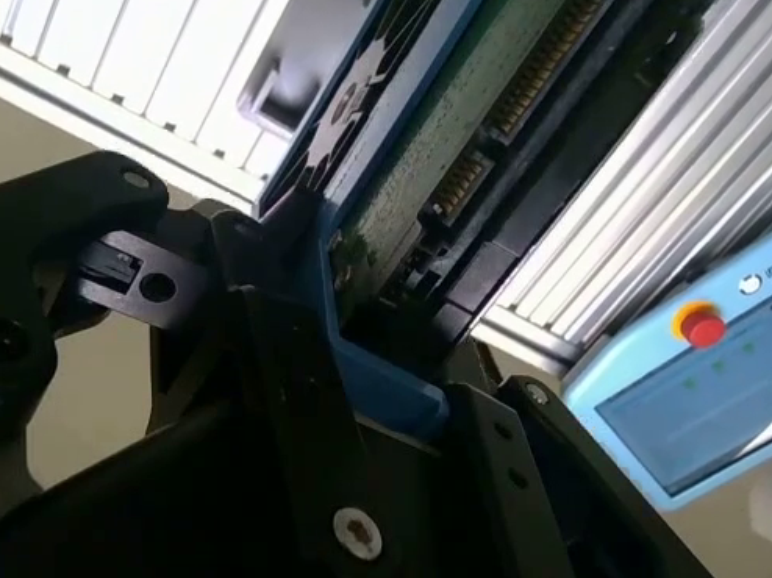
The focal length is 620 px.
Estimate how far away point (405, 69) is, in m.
0.14
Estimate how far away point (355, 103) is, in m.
0.16
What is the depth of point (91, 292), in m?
0.10
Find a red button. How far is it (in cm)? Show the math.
Position in the image: (704, 328)
Edges: (689, 342), (715, 315)
Apparent span = sqrt((715 - 689)^2 + (342 - 315)^2) = 37 px
Physical span: about 2.8 cm
Distance = focal length * physical span / apparent span = 620 * 2.8 / 37 = 46.9 cm
